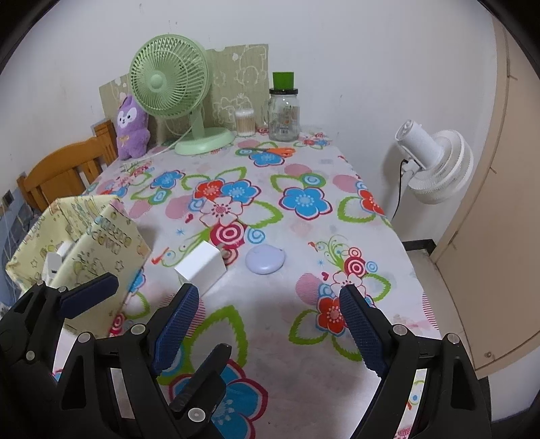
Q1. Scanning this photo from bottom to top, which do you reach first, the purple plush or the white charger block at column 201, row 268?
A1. the white charger block

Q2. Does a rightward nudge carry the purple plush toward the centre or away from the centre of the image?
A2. toward the centre

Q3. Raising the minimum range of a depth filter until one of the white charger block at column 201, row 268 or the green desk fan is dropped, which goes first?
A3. the white charger block

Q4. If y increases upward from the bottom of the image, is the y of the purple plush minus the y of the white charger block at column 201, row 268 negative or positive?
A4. positive

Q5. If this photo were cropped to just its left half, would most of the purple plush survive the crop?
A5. yes

